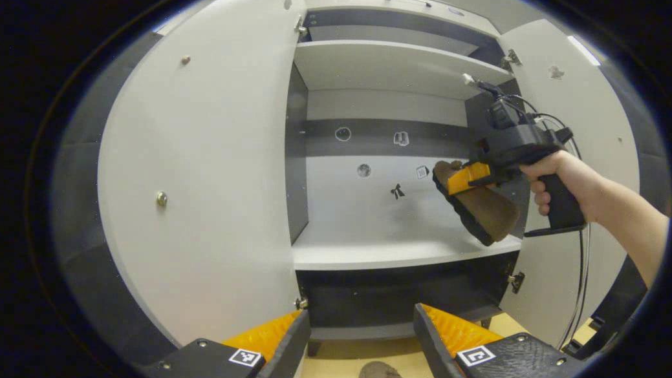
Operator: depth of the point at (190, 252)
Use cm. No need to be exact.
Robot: 9
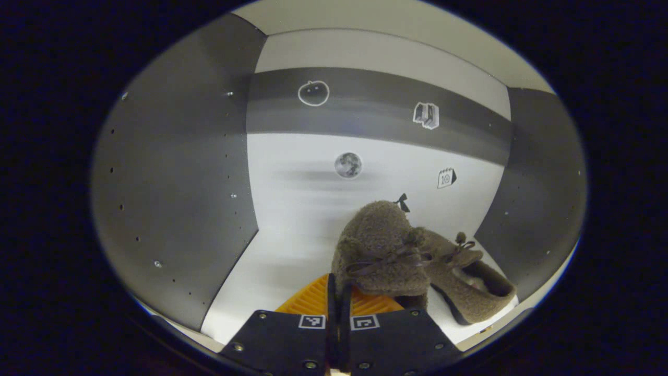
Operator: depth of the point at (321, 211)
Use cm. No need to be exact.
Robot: 28
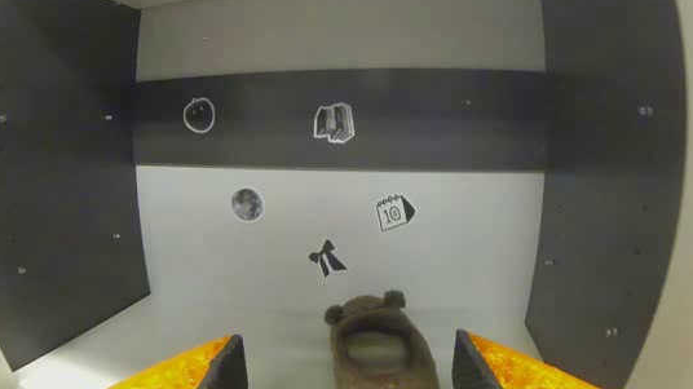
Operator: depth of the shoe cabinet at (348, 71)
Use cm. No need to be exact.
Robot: 43
